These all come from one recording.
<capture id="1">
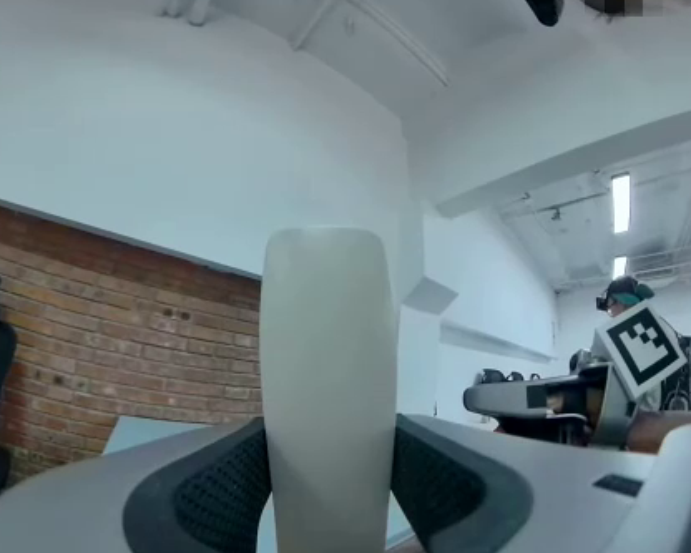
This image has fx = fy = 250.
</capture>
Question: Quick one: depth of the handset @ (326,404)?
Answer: 0.08 metres

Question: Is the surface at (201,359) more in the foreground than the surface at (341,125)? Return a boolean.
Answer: true

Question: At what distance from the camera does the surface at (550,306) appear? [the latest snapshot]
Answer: 4.48 metres

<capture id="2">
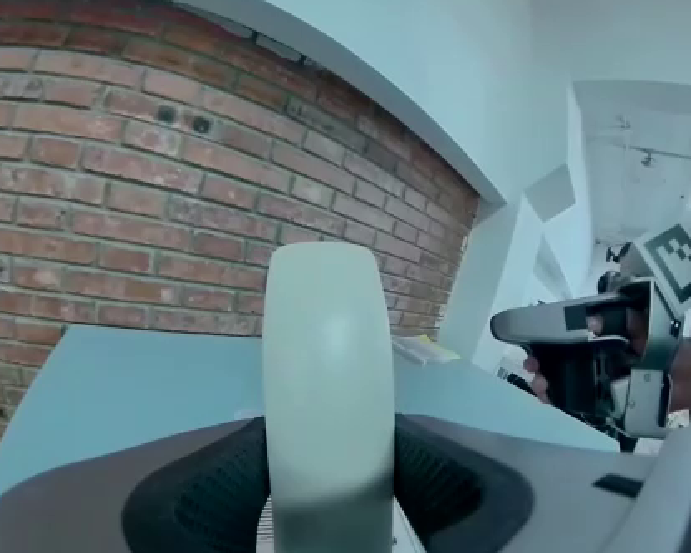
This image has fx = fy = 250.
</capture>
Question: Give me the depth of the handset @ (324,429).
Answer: 0.08 metres

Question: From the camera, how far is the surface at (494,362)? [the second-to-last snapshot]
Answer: 2.61 metres

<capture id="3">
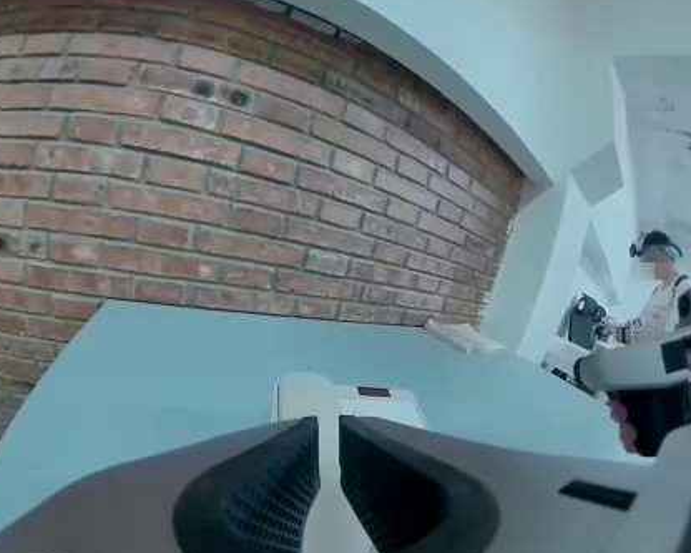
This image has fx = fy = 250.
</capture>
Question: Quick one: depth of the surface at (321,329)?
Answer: 0.58 metres

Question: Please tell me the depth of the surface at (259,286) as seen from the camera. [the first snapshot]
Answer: 1.14 metres

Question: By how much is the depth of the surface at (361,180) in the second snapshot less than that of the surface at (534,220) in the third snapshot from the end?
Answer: 2.26 metres

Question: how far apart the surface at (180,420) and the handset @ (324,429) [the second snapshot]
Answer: 0.32 metres

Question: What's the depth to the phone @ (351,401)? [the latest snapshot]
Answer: 0.23 metres

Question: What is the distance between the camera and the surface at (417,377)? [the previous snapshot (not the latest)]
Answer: 0.64 metres

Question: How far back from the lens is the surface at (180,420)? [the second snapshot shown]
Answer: 0.27 metres

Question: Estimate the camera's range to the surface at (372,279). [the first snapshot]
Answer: 0.10 metres

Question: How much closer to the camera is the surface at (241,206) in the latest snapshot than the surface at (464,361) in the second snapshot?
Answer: 0.42 metres

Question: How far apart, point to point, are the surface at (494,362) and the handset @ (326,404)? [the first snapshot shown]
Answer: 3.21 metres

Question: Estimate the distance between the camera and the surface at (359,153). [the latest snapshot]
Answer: 0.57 metres

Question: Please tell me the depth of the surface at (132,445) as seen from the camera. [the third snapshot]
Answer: 0.16 metres

